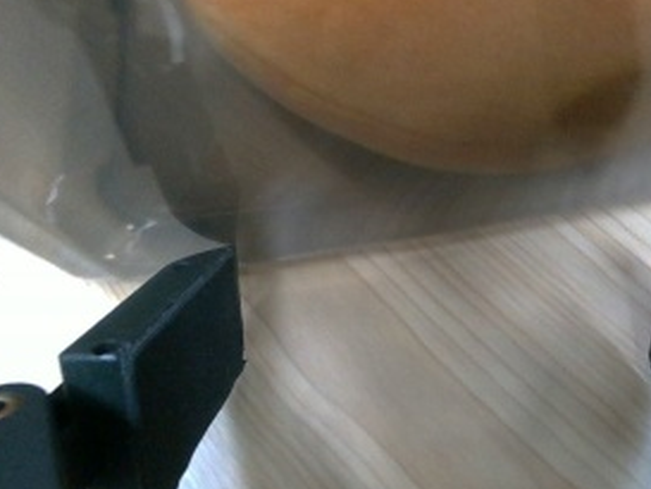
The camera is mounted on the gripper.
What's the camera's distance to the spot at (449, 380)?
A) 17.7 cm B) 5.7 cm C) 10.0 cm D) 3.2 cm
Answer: C
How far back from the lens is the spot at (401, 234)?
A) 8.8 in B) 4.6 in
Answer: B
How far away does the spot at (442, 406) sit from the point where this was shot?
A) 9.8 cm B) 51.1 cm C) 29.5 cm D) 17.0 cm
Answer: A
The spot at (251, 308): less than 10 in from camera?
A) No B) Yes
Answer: B
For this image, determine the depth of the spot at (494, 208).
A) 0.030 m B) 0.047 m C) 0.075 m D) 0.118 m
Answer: D
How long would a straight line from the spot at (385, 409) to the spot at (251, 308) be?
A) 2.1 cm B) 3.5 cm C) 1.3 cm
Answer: B
